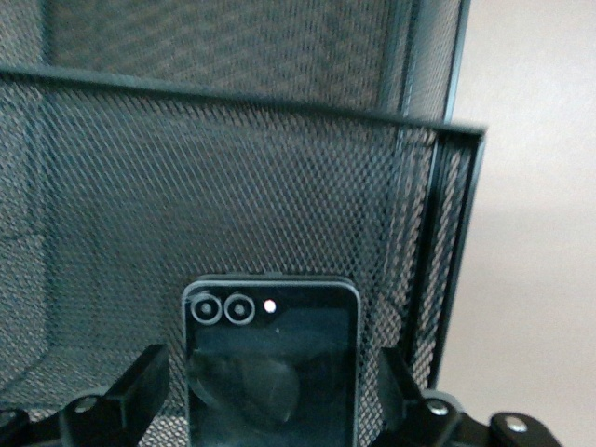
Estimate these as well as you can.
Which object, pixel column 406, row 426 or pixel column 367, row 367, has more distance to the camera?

Pixel column 367, row 367.

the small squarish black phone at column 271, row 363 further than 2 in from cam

Yes.

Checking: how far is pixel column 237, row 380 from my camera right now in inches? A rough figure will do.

Around 6 in.

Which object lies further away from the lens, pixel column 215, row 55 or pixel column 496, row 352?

Pixel column 496, row 352.

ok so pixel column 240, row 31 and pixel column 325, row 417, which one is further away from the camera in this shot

Pixel column 240, row 31.

